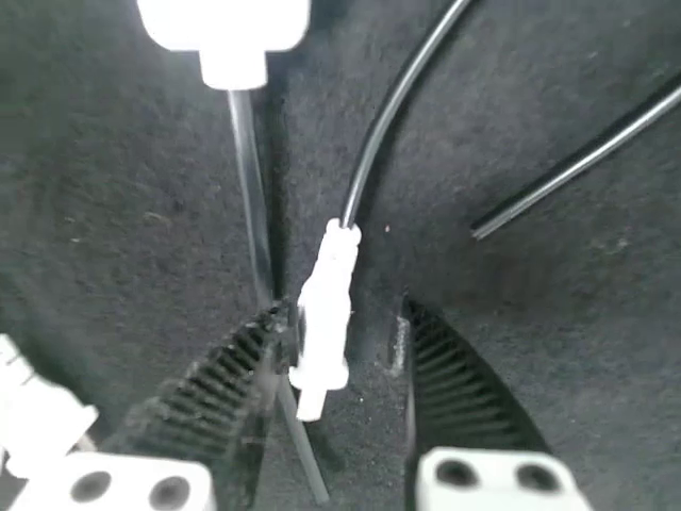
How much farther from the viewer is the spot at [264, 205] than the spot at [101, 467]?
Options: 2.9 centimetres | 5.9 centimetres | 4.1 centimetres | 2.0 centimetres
4.1 centimetres
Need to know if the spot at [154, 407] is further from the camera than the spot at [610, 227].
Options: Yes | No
No
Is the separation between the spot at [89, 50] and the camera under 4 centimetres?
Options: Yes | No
No
